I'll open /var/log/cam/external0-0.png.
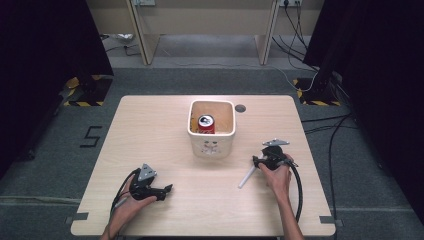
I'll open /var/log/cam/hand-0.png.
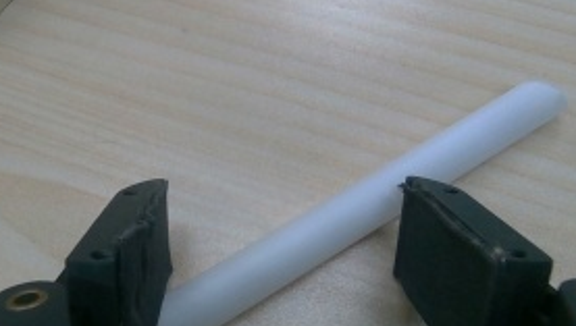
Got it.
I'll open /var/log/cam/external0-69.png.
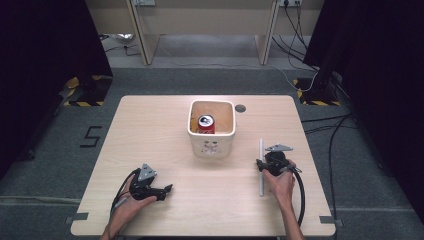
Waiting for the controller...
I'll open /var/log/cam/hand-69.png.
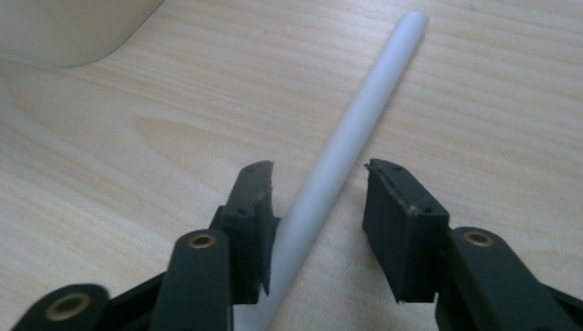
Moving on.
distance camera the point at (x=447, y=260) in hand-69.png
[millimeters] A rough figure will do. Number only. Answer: 67
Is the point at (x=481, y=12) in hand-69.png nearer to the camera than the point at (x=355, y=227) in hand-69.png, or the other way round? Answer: point at (x=355, y=227) in hand-69.png
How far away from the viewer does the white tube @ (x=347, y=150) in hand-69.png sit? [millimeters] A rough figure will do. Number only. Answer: 118
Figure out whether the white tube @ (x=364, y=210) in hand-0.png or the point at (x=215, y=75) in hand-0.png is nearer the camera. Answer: white tube @ (x=364, y=210) in hand-0.png
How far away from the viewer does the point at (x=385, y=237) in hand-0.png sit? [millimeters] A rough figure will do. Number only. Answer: 114
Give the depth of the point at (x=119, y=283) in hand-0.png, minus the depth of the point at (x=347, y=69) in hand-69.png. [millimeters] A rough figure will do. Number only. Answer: -78
